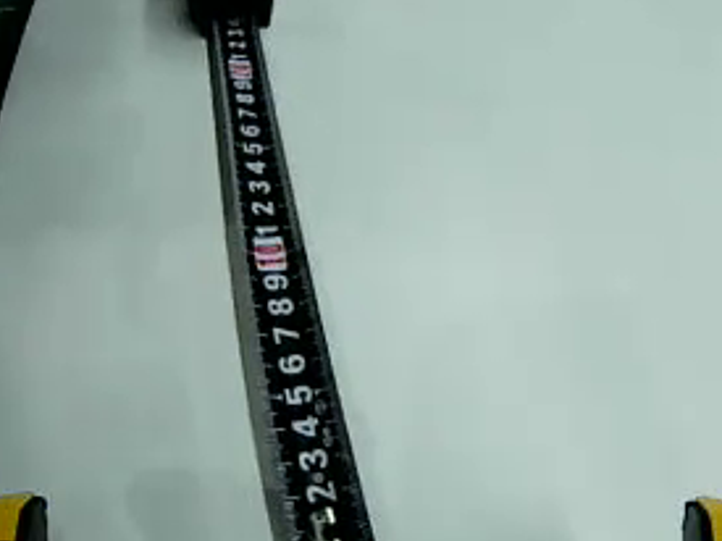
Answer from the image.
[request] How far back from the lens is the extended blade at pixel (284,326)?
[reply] About 176 mm
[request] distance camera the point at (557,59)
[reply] About 249 mm
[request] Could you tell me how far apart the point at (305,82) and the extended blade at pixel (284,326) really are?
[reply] About 116 mm
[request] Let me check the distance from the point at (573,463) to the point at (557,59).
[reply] About 190 mm
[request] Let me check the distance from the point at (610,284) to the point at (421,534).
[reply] About 112 mm
